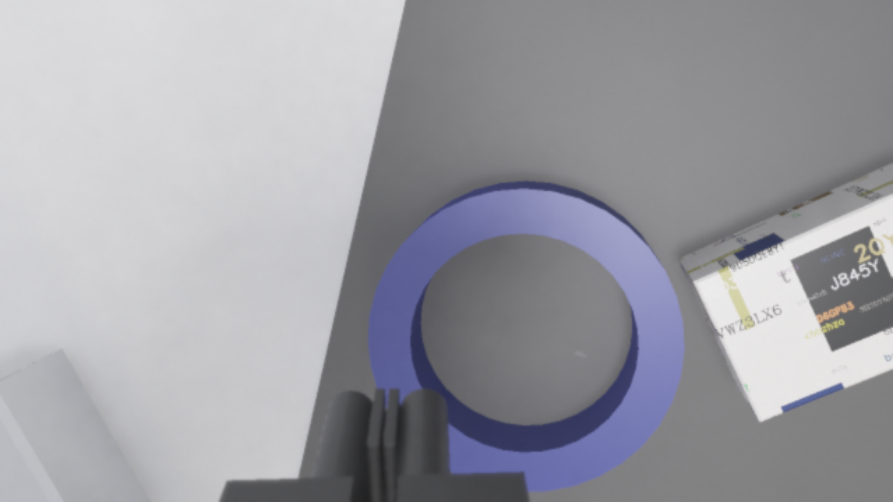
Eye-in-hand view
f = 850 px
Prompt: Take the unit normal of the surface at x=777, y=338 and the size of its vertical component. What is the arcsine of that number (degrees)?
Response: Approximately 90 deg.

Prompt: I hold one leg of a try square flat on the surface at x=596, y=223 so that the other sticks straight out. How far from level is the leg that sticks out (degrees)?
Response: Approximately 90 deg.

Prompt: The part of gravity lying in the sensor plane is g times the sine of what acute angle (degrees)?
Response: Approximately 13 deg.

